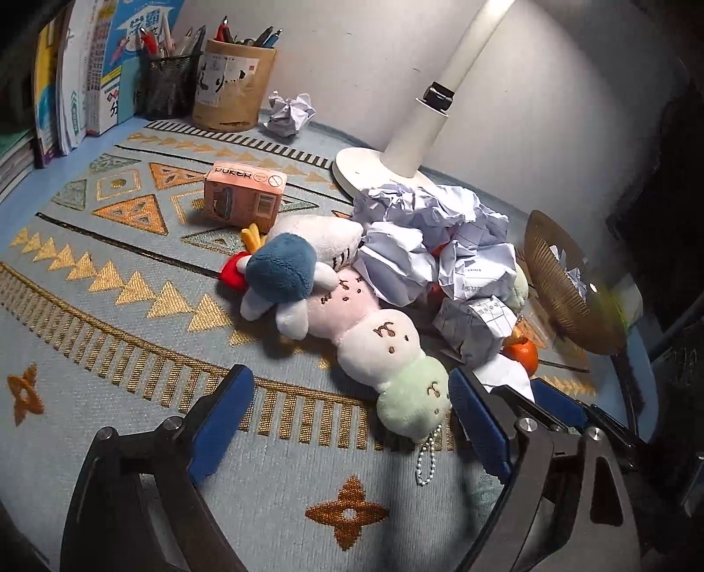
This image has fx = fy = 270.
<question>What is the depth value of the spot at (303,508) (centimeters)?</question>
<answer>roughly 10.1 centimeters</answer>
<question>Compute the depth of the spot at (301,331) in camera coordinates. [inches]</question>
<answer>roughly 5.4 inches</answer>
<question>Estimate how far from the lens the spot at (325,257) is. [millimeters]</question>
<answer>roughly 152 millimeters</answer>
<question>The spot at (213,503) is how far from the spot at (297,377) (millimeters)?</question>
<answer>roughly 85 millimeters</answer>
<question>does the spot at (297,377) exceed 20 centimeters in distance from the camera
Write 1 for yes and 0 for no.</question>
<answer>0</answer>
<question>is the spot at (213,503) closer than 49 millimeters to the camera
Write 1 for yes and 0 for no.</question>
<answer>0</answer>
